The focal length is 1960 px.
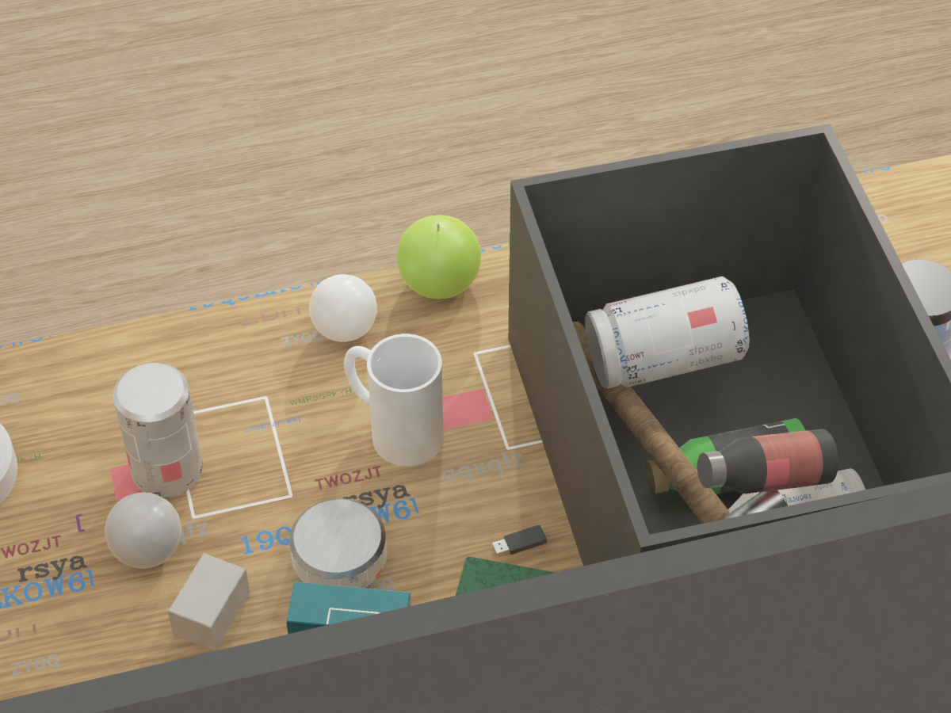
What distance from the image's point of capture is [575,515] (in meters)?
1.729

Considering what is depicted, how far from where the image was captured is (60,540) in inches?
69.21

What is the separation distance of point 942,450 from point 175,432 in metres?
0.659

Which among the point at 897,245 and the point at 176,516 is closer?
the point at 176,516

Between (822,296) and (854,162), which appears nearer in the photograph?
(822,296)

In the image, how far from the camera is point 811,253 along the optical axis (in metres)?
1.869

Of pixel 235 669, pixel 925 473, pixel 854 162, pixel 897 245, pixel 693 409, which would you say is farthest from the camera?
pixel 854 162

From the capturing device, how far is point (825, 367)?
1878mm

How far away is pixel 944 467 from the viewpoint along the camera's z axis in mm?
1637

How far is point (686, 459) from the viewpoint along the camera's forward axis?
5.673 ft

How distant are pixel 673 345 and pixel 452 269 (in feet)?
0.839

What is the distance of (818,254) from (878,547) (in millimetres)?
785

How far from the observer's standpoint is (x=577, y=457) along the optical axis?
1672 millimetres

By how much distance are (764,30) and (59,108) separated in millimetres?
1134

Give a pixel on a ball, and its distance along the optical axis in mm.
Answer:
(143,530), 1692 mm

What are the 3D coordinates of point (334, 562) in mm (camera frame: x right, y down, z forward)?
(-122, 179, 1701)

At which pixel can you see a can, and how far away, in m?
(338,544), 1.712 m

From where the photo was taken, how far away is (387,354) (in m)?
1.774

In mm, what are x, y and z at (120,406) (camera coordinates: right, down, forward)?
(-309, 44, 1701)
